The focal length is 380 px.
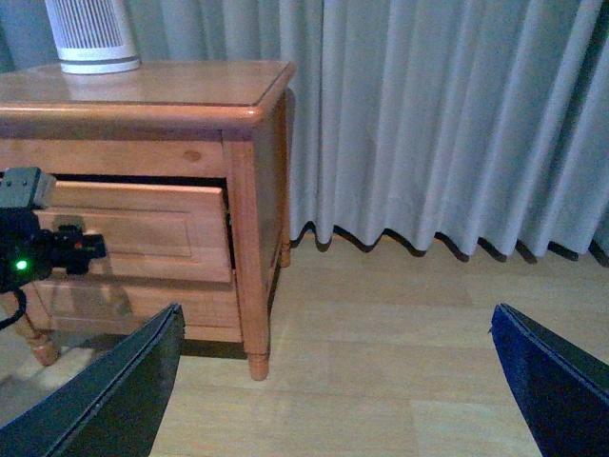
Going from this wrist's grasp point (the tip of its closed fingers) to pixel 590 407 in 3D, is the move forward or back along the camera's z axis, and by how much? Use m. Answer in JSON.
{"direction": "back", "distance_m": 0.030}

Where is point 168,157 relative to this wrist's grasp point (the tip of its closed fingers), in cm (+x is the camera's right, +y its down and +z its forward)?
(-18.0, -11.8, 37.9)

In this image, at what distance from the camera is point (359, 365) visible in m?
0.754

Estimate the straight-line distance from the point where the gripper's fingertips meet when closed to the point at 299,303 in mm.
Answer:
830

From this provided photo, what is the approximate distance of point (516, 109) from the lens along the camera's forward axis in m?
0.861

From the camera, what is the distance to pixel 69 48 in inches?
24.36

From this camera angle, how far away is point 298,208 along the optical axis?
105.2 centimetres

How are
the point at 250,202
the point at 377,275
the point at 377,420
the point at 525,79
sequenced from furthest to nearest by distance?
the point at 377,275, the point at 525,79, the point at 377,420, the point at 250,202

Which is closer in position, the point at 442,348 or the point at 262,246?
the point at 262,246

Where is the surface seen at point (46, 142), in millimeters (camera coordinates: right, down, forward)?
(-328, -115, 476)

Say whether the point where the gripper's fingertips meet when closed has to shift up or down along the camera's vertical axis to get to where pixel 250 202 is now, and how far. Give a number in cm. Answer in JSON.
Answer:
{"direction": "up", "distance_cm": 6.3}

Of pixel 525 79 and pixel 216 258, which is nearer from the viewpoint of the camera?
pixel 216 258

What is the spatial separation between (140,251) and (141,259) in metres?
0.013

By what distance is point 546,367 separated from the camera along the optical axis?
81 mm

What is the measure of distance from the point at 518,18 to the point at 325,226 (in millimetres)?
625

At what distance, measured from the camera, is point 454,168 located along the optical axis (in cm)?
95.6

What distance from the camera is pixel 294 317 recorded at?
2.865 ft

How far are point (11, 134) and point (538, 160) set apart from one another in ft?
3.266

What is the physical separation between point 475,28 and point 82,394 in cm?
91.5

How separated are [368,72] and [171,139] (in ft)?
1.780

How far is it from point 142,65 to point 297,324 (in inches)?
24.56

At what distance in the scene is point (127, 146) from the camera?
0.473 metres

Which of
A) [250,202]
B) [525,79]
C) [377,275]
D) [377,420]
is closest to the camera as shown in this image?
[250,202]

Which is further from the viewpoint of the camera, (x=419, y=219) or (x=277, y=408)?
(x=419, y=219)

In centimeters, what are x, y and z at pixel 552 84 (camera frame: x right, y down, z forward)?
(52.8, -31.7, 80.0)

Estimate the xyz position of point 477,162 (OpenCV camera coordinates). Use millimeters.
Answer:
(429, -176, 939)

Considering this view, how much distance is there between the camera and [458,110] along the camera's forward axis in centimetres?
85.9
